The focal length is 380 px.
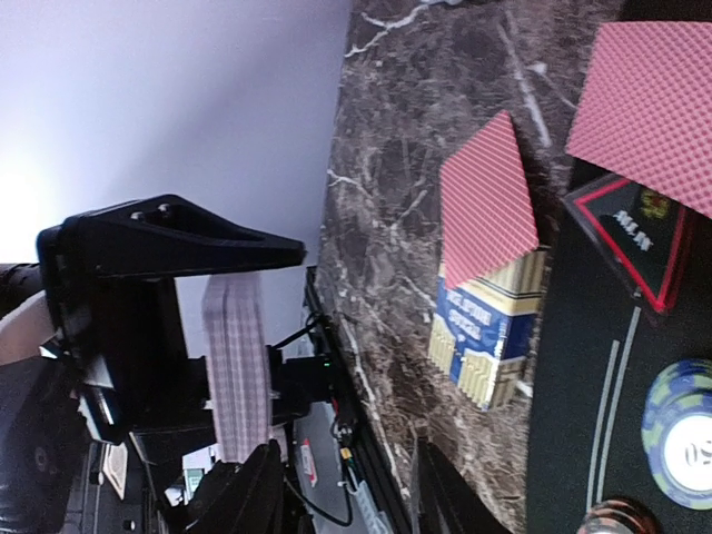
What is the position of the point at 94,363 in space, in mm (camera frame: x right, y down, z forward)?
(-97, 37, 122)

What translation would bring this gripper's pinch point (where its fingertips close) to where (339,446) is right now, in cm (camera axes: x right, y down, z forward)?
(-0.9, 19.2, 38.8)

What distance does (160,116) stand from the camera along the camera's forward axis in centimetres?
45.4

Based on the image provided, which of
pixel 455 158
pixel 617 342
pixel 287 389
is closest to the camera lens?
pixel 617 342

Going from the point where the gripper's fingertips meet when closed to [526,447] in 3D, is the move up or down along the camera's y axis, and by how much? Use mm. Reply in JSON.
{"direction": "down", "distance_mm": 44}

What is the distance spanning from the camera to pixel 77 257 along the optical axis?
0.111 meters

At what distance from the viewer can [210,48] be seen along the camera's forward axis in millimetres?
429

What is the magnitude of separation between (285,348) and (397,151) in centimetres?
46.9

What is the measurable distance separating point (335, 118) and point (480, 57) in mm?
307

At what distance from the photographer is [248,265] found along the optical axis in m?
0.128

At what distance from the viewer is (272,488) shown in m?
0.081

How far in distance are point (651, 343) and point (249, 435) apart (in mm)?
147

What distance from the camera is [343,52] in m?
0.480

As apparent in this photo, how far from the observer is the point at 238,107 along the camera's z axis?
1.575ft

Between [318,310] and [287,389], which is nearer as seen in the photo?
[287,389]

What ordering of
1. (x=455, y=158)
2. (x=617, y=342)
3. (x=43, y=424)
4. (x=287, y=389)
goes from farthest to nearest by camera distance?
(x=455, y=158), (x=287, y=389), (x=617, y=342), (x=43, y=424)

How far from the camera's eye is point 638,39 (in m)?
0.096

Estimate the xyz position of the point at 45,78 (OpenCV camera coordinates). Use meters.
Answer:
(-0.417, -0.262, 0.368)

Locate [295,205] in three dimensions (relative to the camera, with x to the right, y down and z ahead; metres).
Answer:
(-0.078, -0.096, 0.577)

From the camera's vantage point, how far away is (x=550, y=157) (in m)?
0.159

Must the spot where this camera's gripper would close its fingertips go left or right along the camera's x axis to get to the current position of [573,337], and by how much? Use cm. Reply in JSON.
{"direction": "right", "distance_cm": 10.1}

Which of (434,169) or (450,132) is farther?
(434,169)

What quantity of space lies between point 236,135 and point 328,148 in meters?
0.138

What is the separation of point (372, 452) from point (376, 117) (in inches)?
13.93

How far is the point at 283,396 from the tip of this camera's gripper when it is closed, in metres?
0.072

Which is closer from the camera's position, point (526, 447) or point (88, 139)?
point (526, 447)

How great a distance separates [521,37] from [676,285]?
0.147 meters
